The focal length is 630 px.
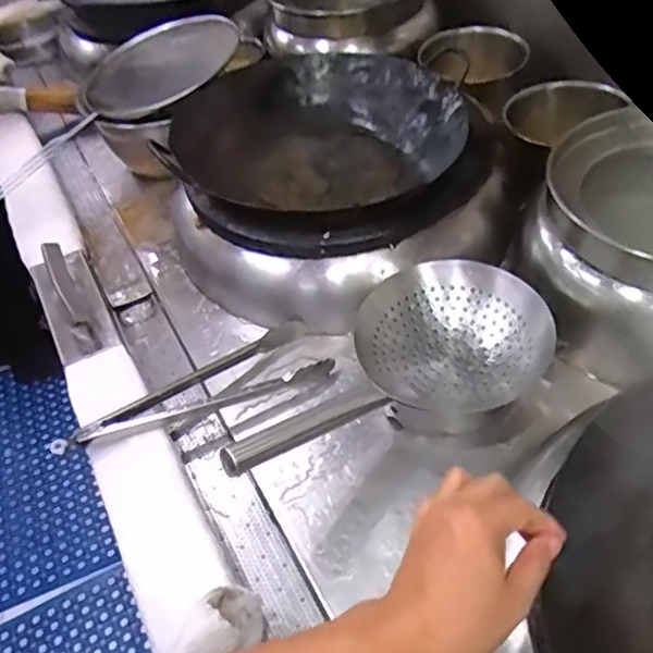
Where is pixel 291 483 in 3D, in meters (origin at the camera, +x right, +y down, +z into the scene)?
(-0.042, 0.186, 0.751)

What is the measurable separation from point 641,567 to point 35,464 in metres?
1.62

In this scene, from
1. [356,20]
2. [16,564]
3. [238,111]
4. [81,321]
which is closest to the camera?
[81,321]

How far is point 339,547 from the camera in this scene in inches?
27.95

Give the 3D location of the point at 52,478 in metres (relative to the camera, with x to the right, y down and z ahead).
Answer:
(-0.729, 0.404, 1.689)

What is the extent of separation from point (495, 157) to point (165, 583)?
0.70 metres

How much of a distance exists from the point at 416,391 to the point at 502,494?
1.119ft

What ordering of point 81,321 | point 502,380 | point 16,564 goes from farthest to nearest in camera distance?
point 16,564, point 81,321, point 502,380

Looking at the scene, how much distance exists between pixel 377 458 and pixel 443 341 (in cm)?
18.1

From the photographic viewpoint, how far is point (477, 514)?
0.41 meters

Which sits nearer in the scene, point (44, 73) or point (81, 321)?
point (81, 321)

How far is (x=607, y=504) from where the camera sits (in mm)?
532

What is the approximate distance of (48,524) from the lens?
1606 mm

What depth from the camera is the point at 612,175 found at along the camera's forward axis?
0.83m

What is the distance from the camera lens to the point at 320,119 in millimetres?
1086

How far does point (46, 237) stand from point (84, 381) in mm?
259

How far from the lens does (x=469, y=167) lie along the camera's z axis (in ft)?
2.90

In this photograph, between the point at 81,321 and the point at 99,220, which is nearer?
the point at 81,321

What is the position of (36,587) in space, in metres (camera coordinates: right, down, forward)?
(-0.681, 0.612, 1.489)

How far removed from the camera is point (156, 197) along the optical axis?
3.827 feet

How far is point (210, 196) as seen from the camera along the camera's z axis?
0.89 meters

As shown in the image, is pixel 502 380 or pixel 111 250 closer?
pixel 502 380

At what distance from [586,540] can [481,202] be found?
502mm
